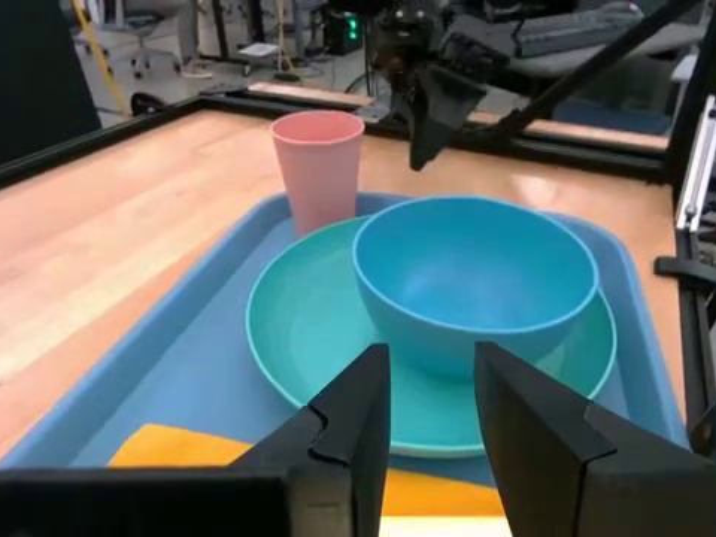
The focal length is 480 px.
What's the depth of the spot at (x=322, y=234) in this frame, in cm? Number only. 40
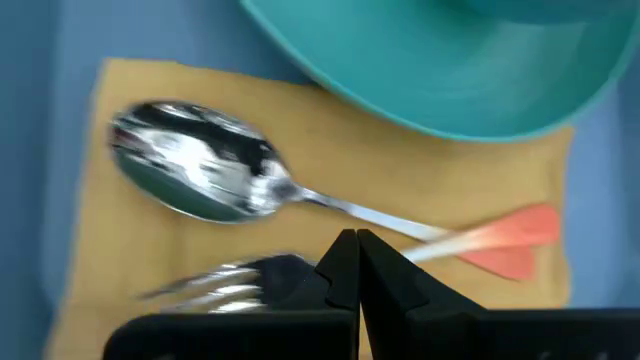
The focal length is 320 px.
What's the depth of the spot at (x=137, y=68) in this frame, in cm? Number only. 12
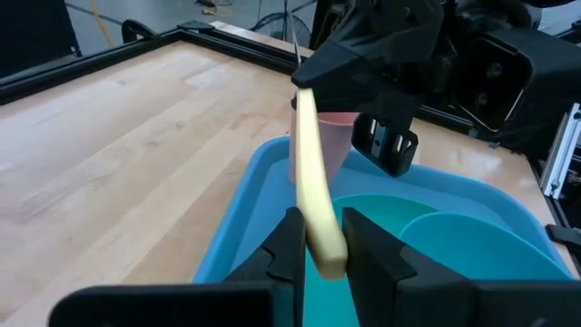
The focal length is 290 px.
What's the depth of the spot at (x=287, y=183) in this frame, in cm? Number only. 36
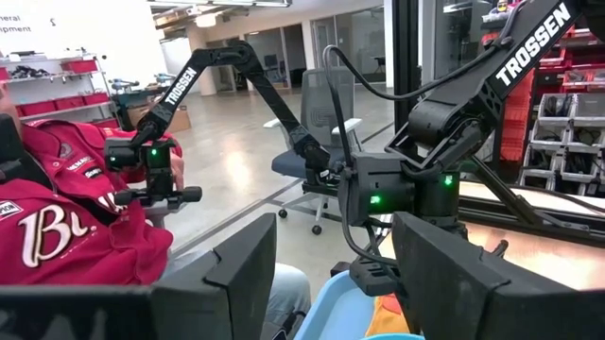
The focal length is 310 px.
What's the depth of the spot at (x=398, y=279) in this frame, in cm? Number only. 32
